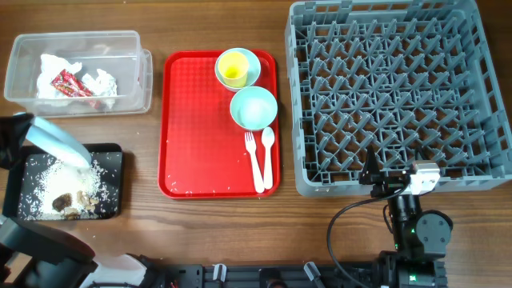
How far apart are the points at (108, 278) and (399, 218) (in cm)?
50.5
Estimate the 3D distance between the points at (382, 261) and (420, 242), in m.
0.133
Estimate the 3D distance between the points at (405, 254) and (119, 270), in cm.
48.2
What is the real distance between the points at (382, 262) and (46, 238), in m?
0.578
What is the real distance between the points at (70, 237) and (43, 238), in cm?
6.9
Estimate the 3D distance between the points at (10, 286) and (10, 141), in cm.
32.2
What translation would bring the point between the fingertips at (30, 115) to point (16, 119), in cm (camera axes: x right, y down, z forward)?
-1.3, 0.9, -2.2
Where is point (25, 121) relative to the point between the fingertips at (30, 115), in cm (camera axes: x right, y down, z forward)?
0.8, 1.3, -3.0
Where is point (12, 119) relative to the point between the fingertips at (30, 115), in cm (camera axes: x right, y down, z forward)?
-1.7, 1.0, -2.8
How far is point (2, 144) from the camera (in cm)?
61.9
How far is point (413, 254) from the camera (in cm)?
61.9
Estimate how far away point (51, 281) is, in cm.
43.5
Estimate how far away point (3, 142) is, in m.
0.621
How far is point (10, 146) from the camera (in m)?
0.635
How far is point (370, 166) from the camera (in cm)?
70.1
